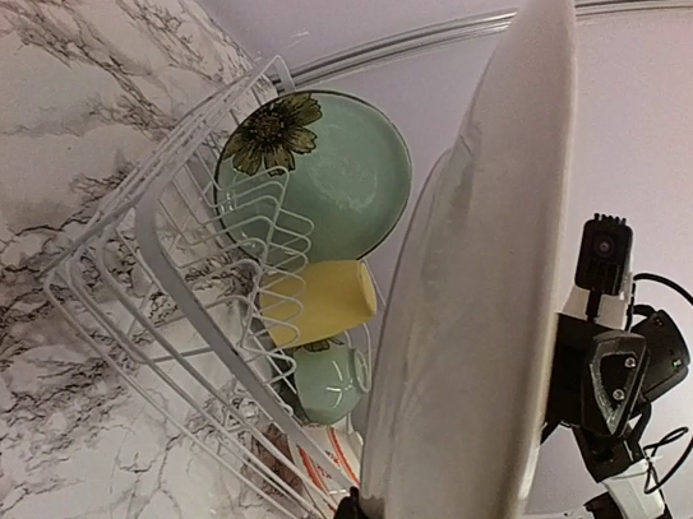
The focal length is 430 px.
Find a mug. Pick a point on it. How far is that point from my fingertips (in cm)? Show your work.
Where the fingertips would meet: pixel (388, 514), depth ~ 9.3 cm
Mug: pixel (327, 300), depth ~ 40.6 cm
Ahead = object depth - fingertip depth = 40.6 - 9.3 = 31.3 cm
Right of the fingertips ~ -5.5 cm
Down from the fingertips ~ -4.4 cm
Straight-line distance = sqrt(ahead**2 + right**2 + down**2) = sqrt(31.3**2 + (-5.5)**2 + (-4.4)**2) = 32.1 cm
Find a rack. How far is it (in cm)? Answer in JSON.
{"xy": [204, 269], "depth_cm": 37.0}
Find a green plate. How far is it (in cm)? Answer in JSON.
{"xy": [343, 154], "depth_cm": 41.4}
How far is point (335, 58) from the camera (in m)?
0.707
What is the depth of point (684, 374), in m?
0.307
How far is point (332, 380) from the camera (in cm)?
45.3
